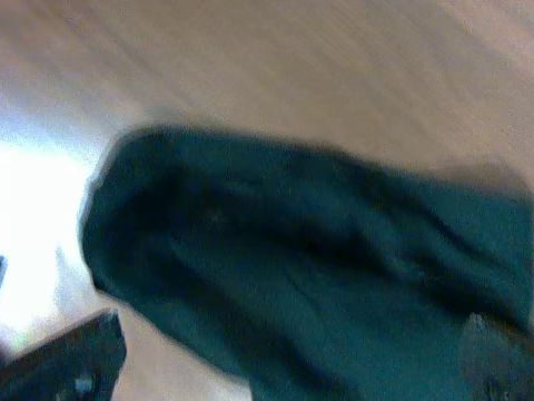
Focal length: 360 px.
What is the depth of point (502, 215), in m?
0.343
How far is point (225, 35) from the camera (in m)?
0.386
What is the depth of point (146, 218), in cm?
35.6
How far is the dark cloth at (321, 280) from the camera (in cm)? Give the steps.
True size ≈ 42.6 cm
Edges: (82, 237), (527, 317)
Apparent size = √((527 − 82)² + (317 − 237)²) = 452 px
Depth = focal length × true size ÷ apparent size = 360 × 42.6 ÷ 452 = 33.9 cm
